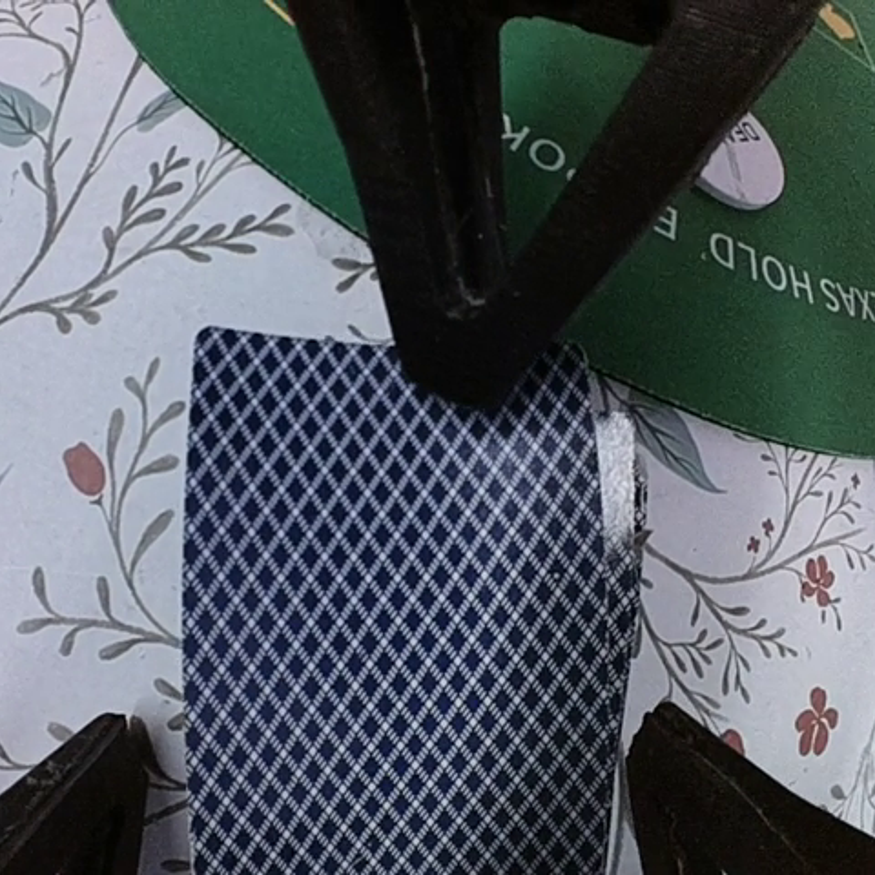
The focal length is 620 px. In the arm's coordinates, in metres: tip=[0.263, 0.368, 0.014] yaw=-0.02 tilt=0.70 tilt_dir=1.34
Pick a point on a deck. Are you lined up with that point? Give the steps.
Deck: pixel (394, 638)
Spot straight below the gripper: (386, 751)
Error right in the image ≈ 0.000 m
Error up in the image ≈ 0.021 m
Image right, in the arm's axes = (cos(yaw), sin(yaw)) = (cos(-0.02), sin(-0.02)) = (1.000, -0.020)
Image up, in the arm's axes = (-sin(yaw), cos(yaw)) = (0.020, 1.000)
Move = error right × image right + error up × image up = 0.000 × (1.000, -0.020) + 0.021 × (0.020, 1.000) = (0.000, 0.021) m
Goal = tip + move = (0.263, 0.368) + (0.000, 0.021) = (0.263, 0.389) m
Distance to move = √(0.000² + 0.021²) = 0.021 m
Lined up (within 0.02 m)? 0.021 ≥ 0.02, so no
